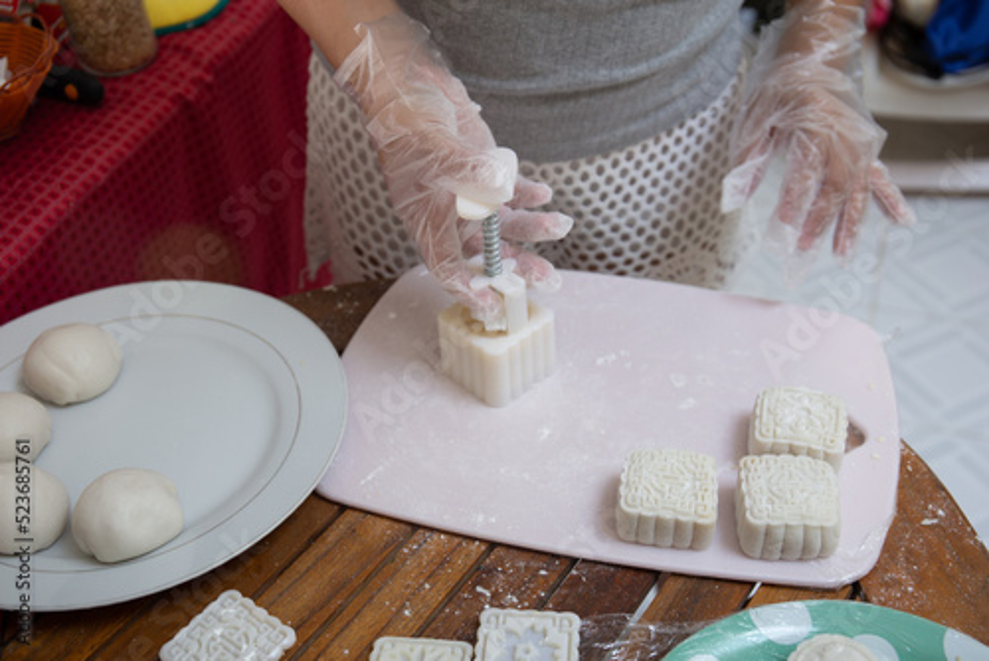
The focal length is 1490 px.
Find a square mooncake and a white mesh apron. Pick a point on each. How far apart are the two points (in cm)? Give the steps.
Square mooncake: pixel (788, 507), depth: about 86.5 cm
White mesh apron: pixel (594, 190), depth: about 110.7 cm
Difference in the image plane: about 22.8 cm
Depth difference = 110.7 - 86.5 = 24.2 cm
Total distance = sqrt(difference in the image plane^2 + depth difference^2) = sqrt(22.8^2 + 24.2^2) = 33.2 cm
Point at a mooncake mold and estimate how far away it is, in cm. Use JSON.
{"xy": [497, 353], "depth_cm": 95.0}
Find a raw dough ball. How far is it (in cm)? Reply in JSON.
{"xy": [125, 515], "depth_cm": 84.5}
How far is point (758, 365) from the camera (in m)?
0.99
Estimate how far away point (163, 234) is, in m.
1.21
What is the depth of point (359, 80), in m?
0.99
